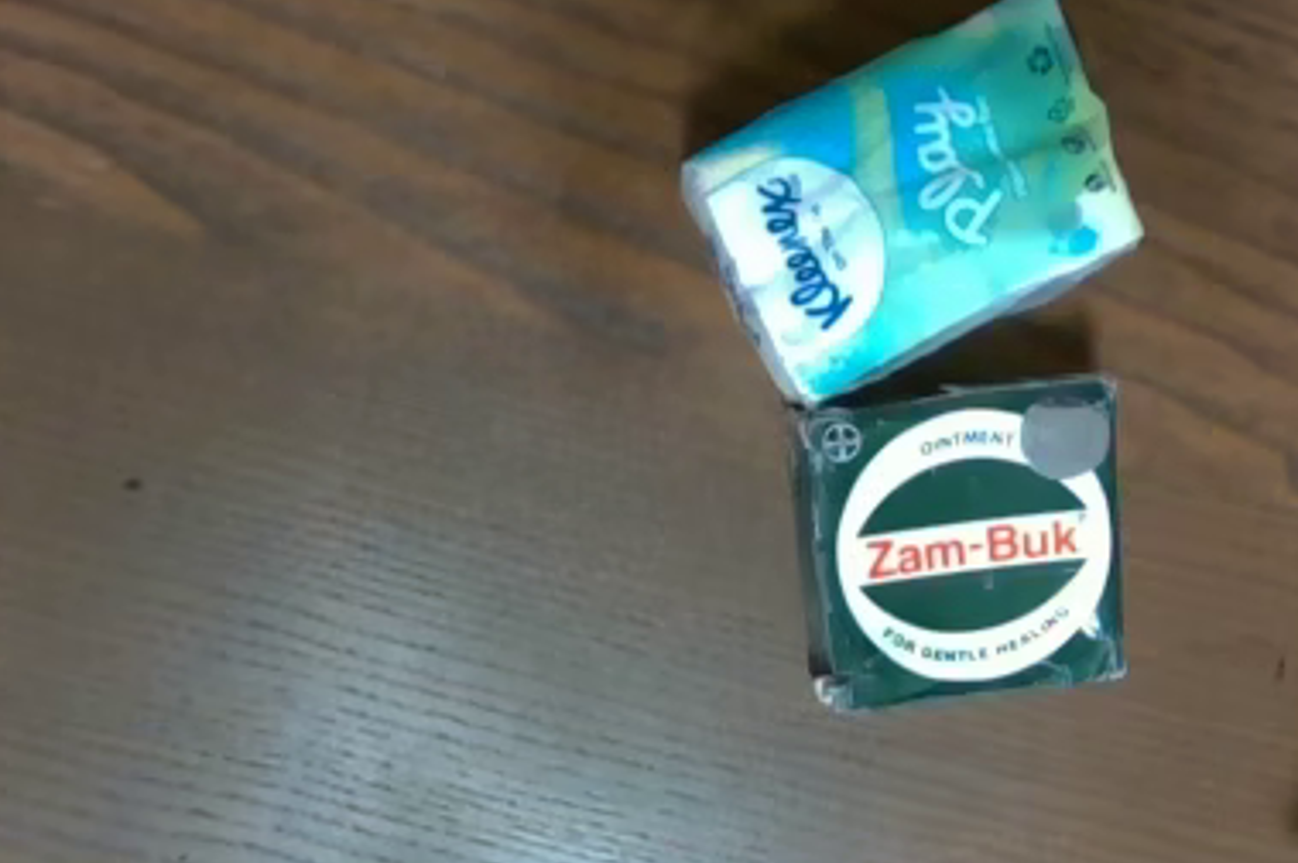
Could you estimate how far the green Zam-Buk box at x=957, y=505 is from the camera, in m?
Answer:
0.223
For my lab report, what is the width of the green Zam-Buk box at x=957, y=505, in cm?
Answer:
6.3
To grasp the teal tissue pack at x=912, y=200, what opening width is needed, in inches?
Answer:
2.0
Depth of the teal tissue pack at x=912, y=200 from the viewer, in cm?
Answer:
20.2
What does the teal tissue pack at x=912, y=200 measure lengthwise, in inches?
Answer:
3.0
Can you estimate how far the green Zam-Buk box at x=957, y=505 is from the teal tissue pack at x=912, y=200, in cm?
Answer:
5.9
